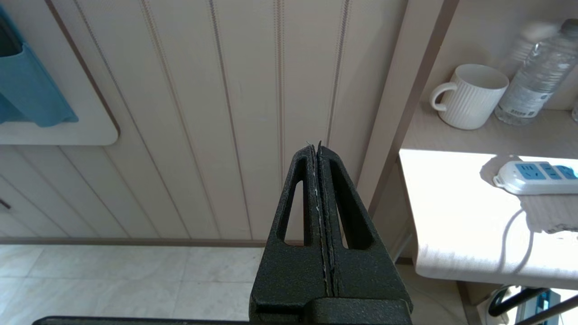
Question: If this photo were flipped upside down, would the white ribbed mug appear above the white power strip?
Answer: No.

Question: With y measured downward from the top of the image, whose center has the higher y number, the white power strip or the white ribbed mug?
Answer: The white power strip.

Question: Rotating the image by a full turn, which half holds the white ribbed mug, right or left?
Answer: Right.

